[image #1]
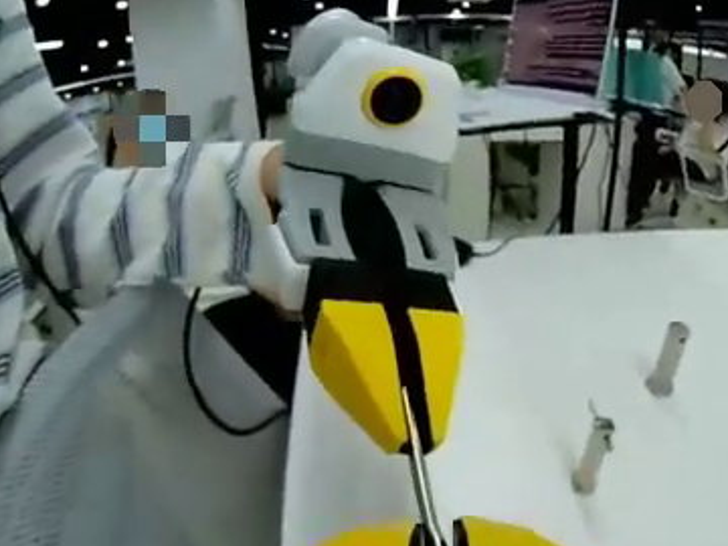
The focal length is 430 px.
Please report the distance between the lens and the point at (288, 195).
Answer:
approx. 173 millimetres
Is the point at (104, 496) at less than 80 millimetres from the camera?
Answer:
no
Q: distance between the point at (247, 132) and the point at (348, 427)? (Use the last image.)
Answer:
approx. 4623 millimetres
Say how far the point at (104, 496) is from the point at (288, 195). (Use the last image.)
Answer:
approx. 192 millimetres
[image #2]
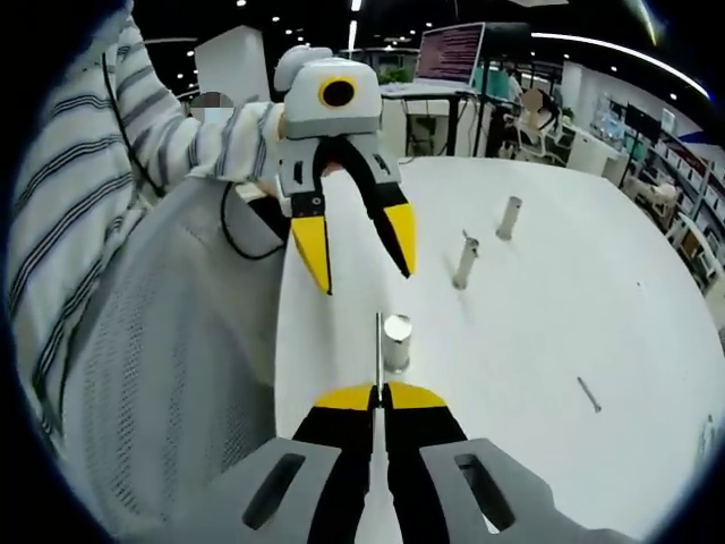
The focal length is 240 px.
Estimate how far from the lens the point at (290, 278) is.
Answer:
approx. 279 millimetres
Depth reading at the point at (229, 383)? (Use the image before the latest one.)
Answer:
approx. 309 millimetres
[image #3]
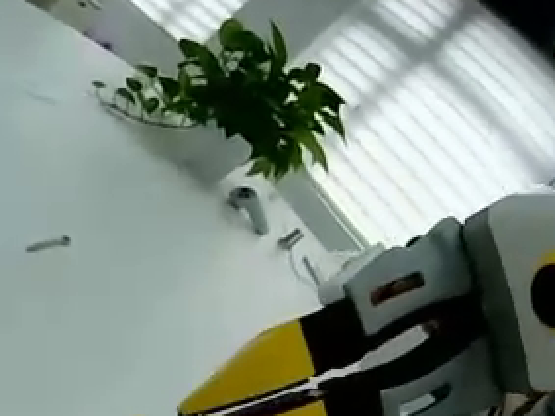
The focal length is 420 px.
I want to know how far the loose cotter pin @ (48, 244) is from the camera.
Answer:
approx. 278 millimetres
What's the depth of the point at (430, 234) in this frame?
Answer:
approx. 163 millimetres
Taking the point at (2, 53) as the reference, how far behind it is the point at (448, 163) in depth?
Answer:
approx. 1924 millimetres
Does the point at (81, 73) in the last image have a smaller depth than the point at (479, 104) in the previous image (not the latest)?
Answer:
yes
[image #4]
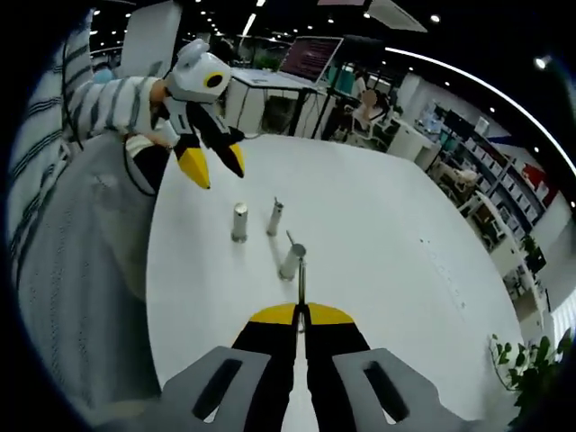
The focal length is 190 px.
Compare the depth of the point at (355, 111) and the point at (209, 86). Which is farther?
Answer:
the point at (355, 111)
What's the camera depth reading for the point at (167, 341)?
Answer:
approx. 151 millimetres
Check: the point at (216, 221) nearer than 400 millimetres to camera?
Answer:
yes
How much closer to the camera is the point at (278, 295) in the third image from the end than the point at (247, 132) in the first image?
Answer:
4138 millimetres
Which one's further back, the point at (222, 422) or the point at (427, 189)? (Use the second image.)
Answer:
the point at (427, 189)
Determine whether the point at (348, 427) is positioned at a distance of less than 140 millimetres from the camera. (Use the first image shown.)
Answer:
no
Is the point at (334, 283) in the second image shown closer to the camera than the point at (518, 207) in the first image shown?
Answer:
yes
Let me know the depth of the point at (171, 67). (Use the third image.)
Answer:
approx. 3069 millimetres
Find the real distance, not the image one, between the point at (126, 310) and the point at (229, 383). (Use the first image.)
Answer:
approx. 98 millimetres
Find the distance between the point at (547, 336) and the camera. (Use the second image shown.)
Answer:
approx. 206 millimetres
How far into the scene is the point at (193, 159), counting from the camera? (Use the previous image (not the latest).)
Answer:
approx. 863 millimetres
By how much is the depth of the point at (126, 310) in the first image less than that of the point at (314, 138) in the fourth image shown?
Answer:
1828 millimetres
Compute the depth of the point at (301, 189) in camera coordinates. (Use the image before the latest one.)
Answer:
approx. 2543 millimetres
